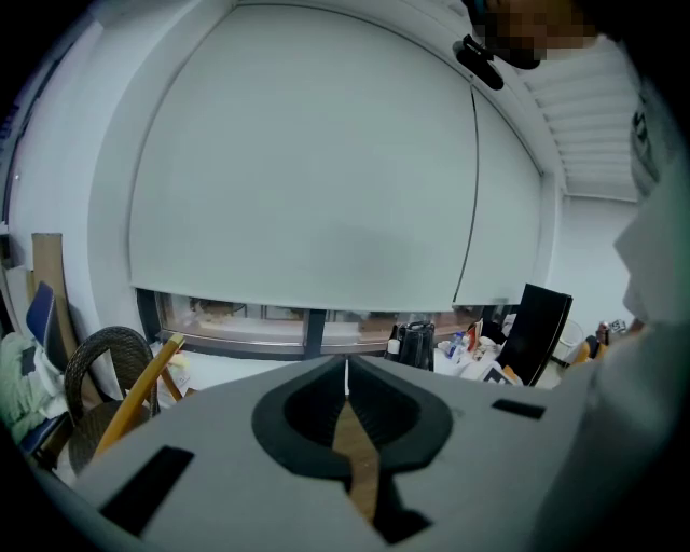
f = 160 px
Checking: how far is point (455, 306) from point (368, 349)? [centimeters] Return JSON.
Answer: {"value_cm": 65.4}
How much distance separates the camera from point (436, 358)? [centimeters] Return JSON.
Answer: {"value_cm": 99.8}
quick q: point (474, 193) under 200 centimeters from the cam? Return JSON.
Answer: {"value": true}
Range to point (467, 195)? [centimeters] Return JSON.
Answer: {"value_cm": 77.3}
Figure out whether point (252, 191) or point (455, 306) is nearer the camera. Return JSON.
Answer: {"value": "point (252, 191)"}
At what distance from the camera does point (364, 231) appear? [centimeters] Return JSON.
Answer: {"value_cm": 65.2}
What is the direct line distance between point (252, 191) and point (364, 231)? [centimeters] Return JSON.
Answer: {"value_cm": 45.5}
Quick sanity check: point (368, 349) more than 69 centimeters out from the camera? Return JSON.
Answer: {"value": true}
